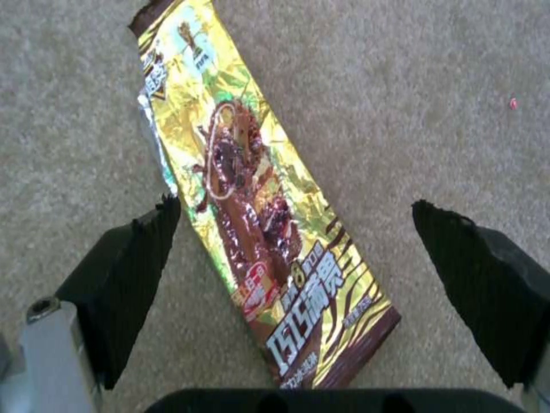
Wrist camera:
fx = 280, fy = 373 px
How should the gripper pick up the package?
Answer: Grip it gently across its narrow width so the contents don't get crushed.
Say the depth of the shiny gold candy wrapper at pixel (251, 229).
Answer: I'd say 16.9 cm.
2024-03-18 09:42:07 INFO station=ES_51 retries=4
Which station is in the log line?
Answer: The station is ES_51.
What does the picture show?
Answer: A shiny gold and brown snack package lies on a grey-beige carpet-like surface between two black gripper fingers.
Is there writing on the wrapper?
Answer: Yes, there is.
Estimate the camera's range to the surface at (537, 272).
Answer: I'd estimate 7.6 cm.
